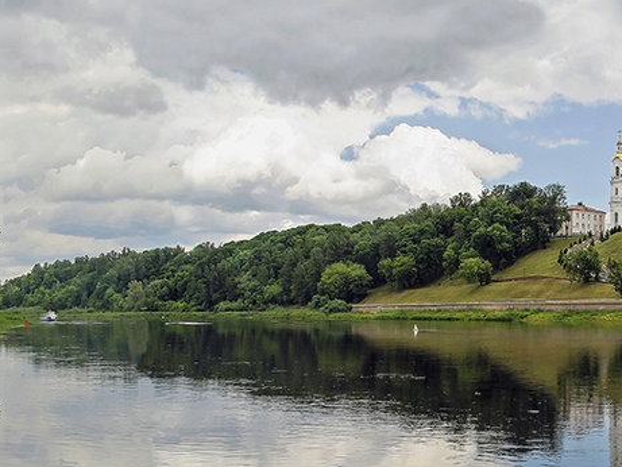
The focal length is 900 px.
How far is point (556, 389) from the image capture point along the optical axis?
46685mm

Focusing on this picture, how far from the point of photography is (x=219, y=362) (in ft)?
225

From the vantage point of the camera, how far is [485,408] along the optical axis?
39.4 metres

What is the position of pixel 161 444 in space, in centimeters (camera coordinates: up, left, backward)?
(-717, 506, -3017)

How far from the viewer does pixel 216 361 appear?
7026cm

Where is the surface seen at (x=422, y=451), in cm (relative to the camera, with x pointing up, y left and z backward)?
(-707, -363, -2882)

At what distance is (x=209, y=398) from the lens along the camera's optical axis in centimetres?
4392

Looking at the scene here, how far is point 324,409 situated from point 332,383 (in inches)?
456

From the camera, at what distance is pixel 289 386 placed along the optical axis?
163 feet

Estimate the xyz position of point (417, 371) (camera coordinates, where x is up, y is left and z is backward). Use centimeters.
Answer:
(-899, -690, -5793)

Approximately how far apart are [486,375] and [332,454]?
28.0 meters

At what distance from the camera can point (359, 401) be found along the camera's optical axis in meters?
42.3

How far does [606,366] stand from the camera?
201ft

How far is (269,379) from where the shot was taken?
53741 mm
